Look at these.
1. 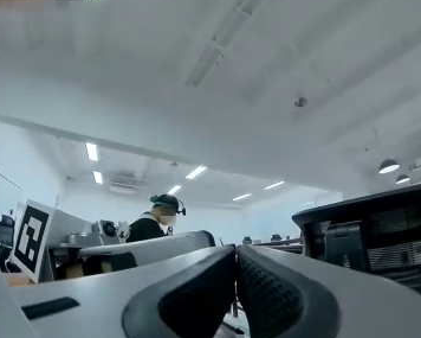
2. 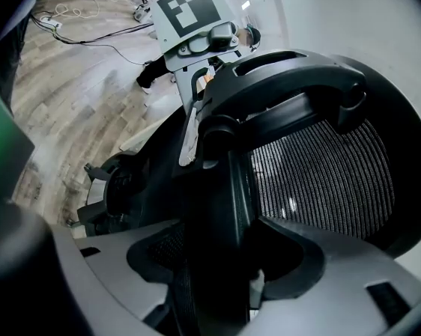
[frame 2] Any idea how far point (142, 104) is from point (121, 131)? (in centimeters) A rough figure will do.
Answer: 60
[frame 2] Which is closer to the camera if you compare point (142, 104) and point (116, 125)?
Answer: point (116, 125)
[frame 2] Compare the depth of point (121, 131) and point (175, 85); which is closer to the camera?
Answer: point (121, 131)
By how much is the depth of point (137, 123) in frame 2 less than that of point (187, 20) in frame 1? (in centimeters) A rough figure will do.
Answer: 89
